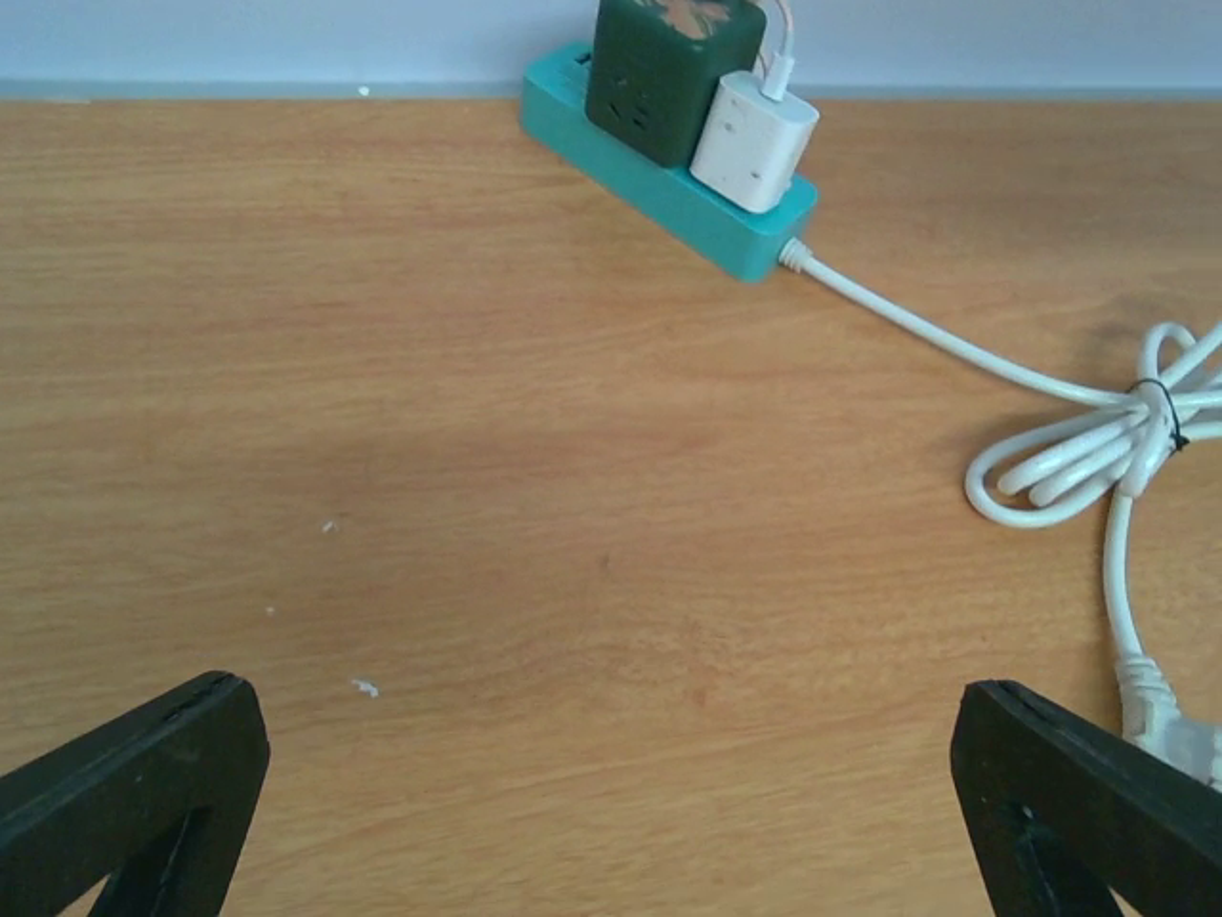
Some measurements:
The distance separating the white plug at pixel x=753, y=142 and the turquoise socket strip at pixel x=739, y=239 is roughly 4.4 centimetres.
The picture puts the turquoise socket strip at a depth of 34.1 centimetres.
Edge to edge, the white plug at pixel x=753, y=142 spans 4.2 centimetres.
The dark green cube plug at pixel x=663, y=52 appears at a camera distance of 30.1 centimetres.
